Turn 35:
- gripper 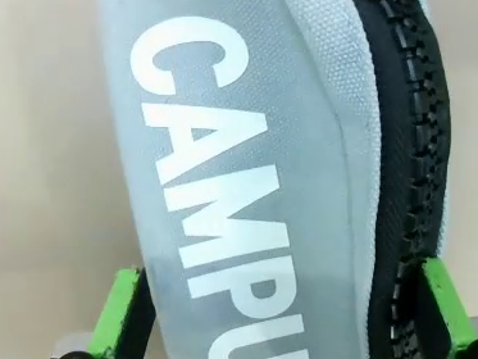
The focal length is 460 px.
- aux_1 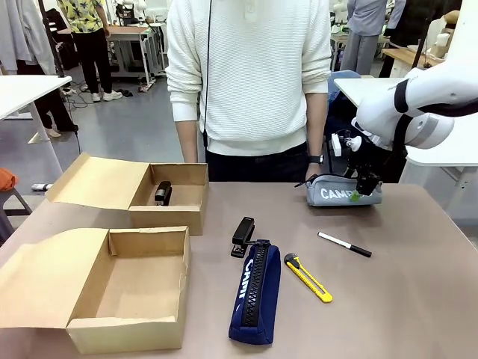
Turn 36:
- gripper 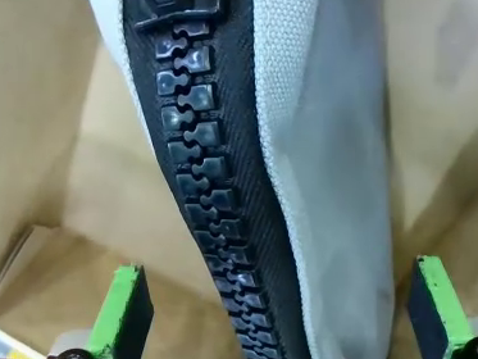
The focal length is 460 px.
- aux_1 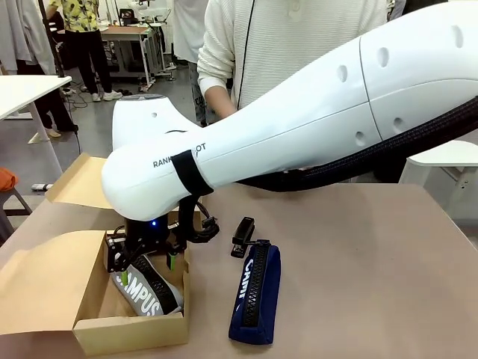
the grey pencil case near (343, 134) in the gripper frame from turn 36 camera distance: 0.129 meters
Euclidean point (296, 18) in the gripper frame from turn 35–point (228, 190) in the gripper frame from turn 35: 0.045 meters
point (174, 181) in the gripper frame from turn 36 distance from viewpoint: 0.109 meters
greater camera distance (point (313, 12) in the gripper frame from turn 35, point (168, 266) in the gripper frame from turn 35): Point (168, 266) in the gripper frame from turn 35
